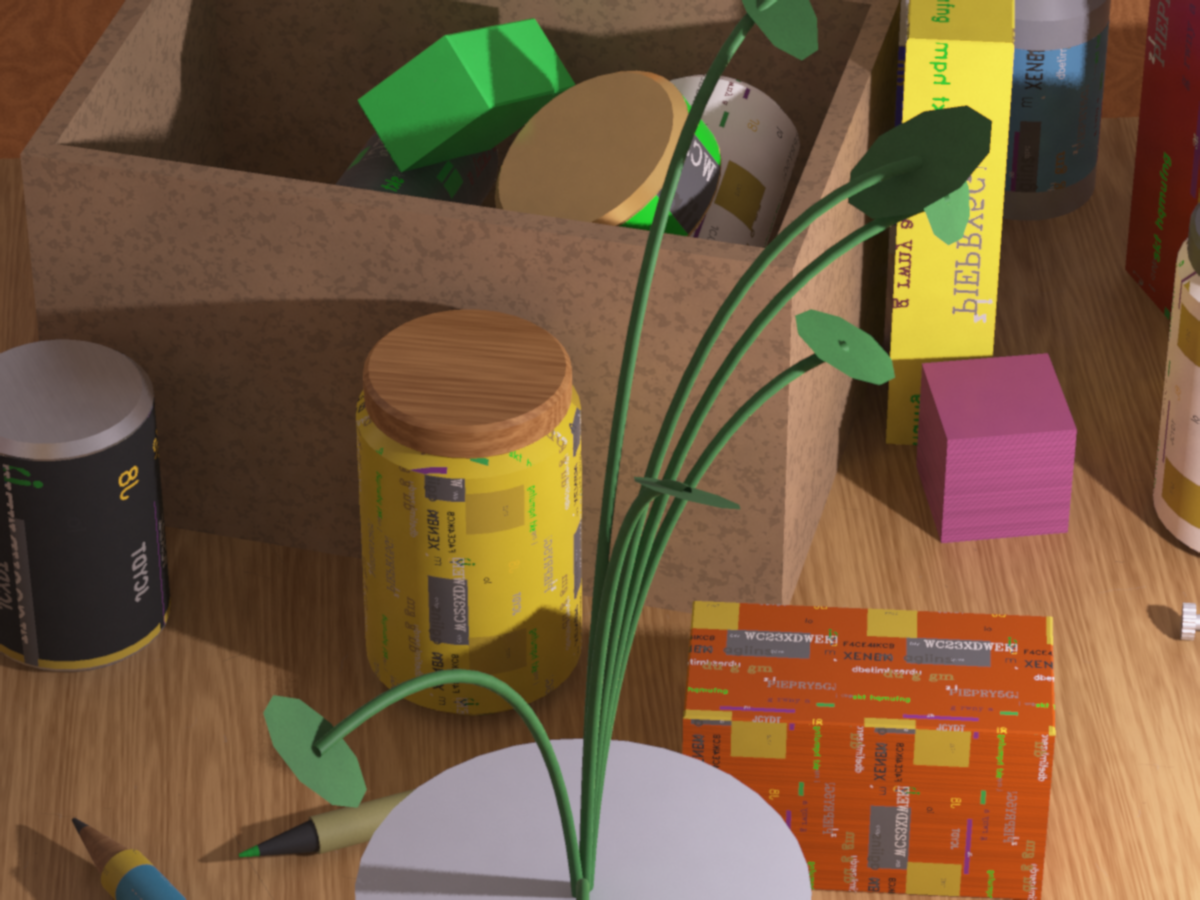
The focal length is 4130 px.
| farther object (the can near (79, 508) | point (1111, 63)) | point (1111, 63) |
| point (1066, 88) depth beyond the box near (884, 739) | 1.2 ft |
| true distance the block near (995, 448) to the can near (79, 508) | 1.2 ft |
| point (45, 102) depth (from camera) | 7.1 ft |
